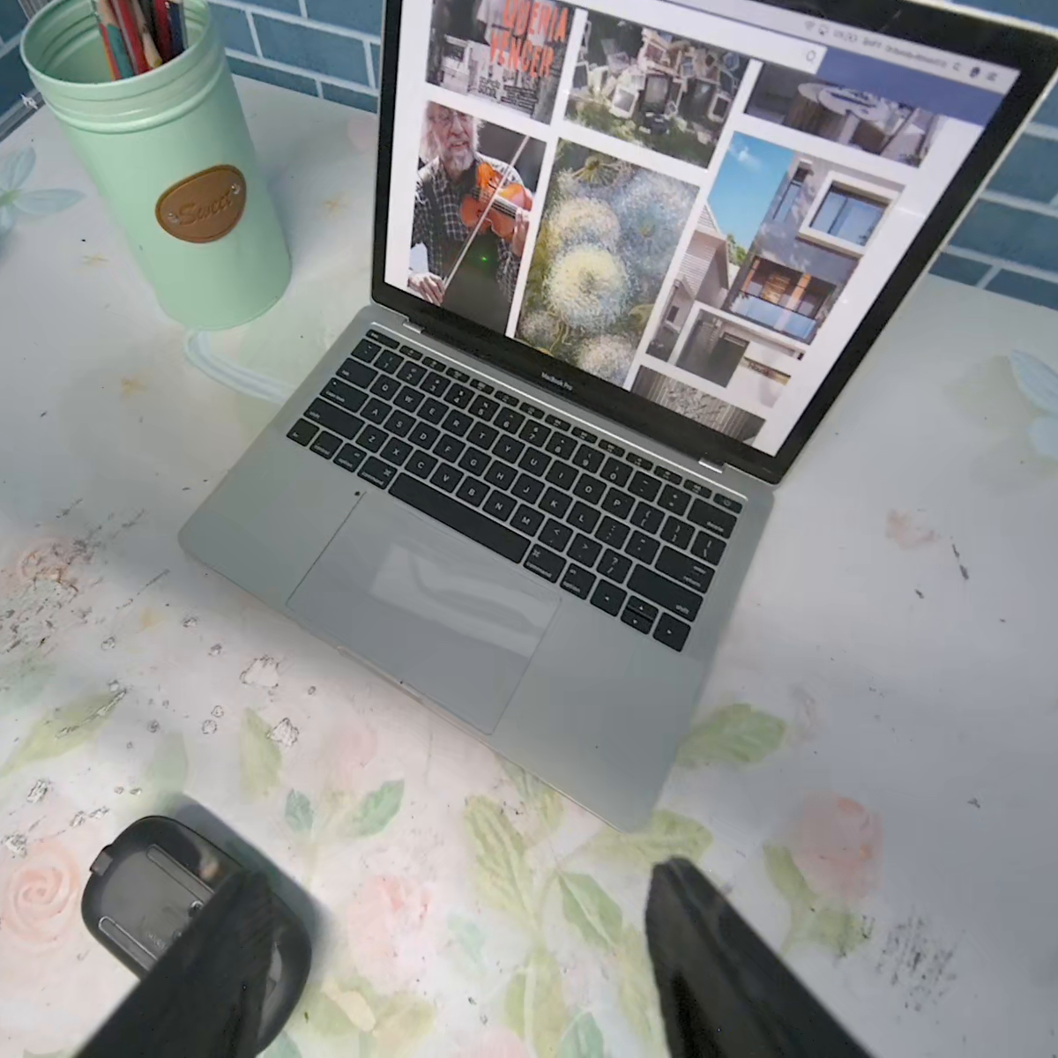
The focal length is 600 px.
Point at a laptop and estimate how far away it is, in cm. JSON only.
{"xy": [674, 189], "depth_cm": 31.0}
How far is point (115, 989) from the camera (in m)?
0.281
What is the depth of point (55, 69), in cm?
33.7
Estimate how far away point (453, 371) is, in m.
0.418
